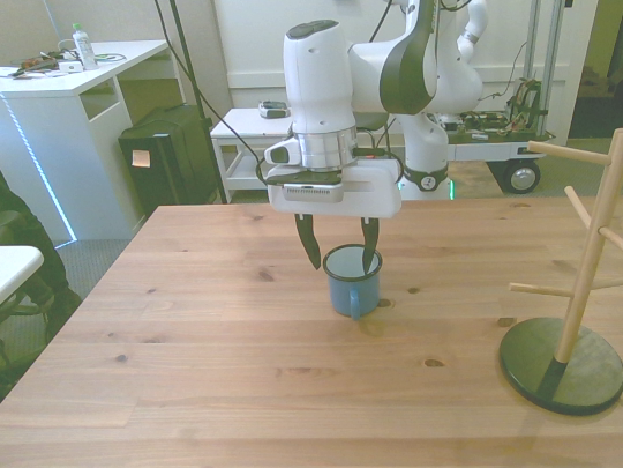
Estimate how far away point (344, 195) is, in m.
0.639
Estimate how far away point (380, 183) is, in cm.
61.1
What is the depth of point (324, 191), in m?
0.648
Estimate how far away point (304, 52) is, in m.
0.548
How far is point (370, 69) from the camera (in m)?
0.603
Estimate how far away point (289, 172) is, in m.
0.650
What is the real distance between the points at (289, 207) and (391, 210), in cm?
16.2
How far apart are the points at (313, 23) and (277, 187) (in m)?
0.230
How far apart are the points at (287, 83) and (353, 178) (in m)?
0.149
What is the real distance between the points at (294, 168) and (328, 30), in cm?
18.4
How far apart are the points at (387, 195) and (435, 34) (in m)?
0.242
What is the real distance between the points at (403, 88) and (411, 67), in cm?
2.7
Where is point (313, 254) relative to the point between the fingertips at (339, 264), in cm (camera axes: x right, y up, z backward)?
-4.2, 1.5, 0.2
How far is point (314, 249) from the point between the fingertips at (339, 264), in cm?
4.7
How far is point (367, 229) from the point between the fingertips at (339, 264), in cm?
9.0
